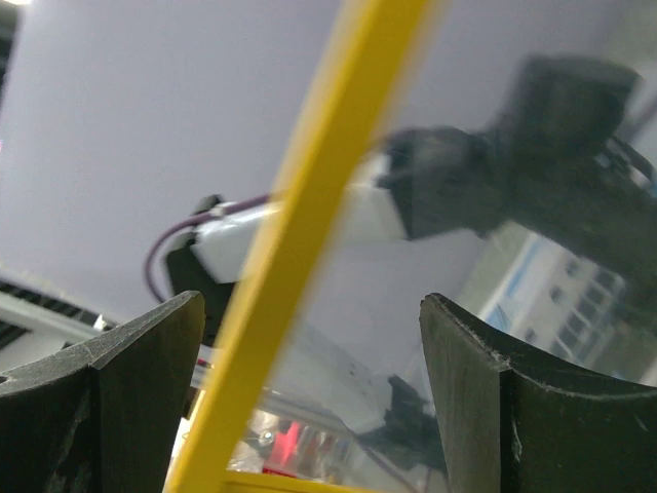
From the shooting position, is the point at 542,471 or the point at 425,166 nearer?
the point at 542,471

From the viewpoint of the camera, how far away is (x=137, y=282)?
0.86 metres

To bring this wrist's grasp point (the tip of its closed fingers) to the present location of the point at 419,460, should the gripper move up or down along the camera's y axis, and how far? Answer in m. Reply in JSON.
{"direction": "down", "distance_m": 0.237}

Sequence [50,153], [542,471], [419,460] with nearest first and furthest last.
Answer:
[542,471], [419,460], [50,153]

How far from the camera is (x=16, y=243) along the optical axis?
859mm

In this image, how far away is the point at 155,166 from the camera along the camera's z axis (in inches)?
30.59

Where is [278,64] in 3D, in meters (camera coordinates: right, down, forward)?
(-0.078, -0.286, 0.697)

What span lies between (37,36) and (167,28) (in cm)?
23.1

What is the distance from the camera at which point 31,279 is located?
88.0 centimetres

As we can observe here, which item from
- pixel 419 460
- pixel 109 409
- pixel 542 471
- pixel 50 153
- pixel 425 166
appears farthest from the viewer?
pixel 50 153

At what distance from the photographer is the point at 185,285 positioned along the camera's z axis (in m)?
0.40

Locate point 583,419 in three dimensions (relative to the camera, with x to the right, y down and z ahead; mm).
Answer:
(31, 21, 54)

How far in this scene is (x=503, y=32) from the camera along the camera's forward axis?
2.170 feet

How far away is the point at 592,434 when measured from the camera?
0.05 m

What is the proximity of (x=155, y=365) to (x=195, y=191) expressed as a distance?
2.338 ft

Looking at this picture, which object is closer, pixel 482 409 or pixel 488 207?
pixel 482 409

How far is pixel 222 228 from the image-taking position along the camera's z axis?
383 millimetres

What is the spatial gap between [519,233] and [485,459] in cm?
63.3

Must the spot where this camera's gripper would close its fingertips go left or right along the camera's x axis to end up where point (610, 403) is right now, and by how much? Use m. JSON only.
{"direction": "right", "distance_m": 0.037}

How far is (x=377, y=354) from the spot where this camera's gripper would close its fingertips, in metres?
0.75

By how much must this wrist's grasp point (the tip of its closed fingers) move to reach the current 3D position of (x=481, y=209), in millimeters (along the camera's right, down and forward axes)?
(116, -45, 171)

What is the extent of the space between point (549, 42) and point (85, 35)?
0.73m

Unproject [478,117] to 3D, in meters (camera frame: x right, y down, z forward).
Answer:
(0.238, -0.204, 0.702)

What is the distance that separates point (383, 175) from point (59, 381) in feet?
0.92

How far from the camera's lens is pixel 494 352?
8.9 centimetres

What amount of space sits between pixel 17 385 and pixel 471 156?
0.30 meters

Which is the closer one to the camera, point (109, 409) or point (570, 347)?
point (109, 409)
